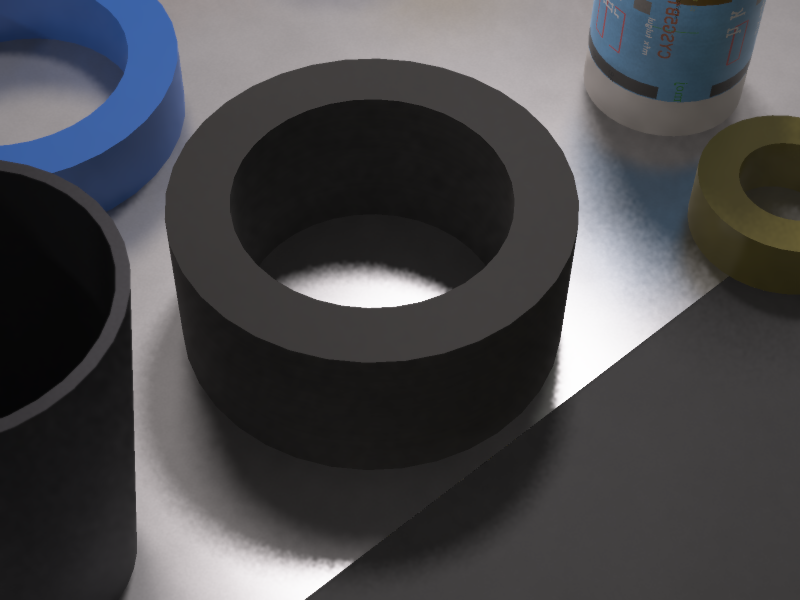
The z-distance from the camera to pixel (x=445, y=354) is 366 millimetres.
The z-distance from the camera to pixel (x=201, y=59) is 504 millimetres.
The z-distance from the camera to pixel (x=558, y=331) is 411 millimetres.
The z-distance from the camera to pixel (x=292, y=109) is 420 millimetres.
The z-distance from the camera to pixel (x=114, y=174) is 451 millimetres.
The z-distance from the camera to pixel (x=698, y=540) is 389 millimetres.
